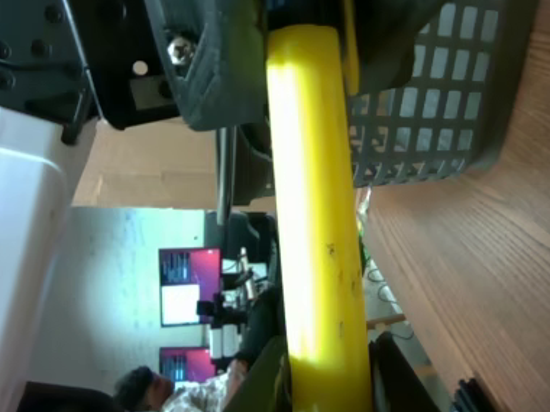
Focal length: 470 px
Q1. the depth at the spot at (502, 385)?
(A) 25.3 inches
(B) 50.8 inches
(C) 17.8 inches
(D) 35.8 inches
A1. C

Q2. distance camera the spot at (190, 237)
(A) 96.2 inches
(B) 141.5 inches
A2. B

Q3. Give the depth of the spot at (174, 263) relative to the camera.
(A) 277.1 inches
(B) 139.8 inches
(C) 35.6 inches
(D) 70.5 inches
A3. B

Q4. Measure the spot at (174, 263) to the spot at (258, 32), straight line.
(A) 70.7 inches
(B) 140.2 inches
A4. B

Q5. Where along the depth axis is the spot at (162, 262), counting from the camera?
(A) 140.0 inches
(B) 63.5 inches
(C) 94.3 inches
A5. A

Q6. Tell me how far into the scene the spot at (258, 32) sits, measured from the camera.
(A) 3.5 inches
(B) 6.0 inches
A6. A

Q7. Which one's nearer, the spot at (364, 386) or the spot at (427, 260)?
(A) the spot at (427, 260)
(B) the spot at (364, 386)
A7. B

